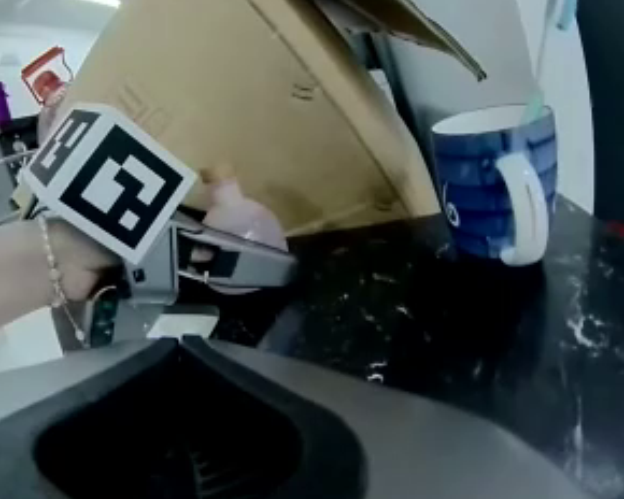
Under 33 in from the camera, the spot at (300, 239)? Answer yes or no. yes
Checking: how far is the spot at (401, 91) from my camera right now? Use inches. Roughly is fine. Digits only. 62
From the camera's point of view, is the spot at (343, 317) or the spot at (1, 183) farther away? spot at (1, 183)
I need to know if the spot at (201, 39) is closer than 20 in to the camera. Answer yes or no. yes
